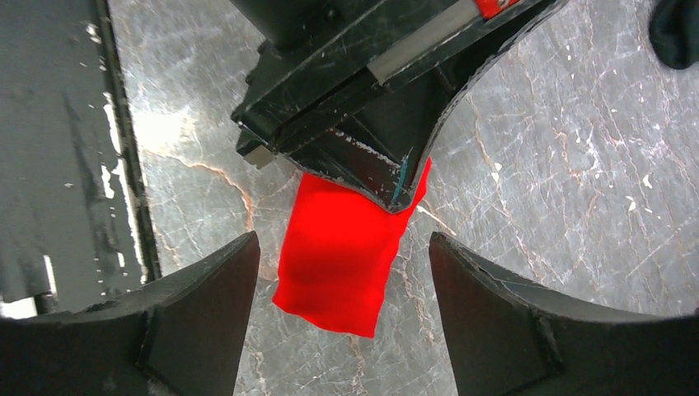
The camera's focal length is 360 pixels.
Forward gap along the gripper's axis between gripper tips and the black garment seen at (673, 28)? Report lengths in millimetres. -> 193
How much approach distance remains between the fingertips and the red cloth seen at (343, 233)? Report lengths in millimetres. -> 14
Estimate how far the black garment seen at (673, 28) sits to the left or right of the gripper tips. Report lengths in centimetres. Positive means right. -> +25.3
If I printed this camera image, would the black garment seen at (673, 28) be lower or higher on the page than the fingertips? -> higher
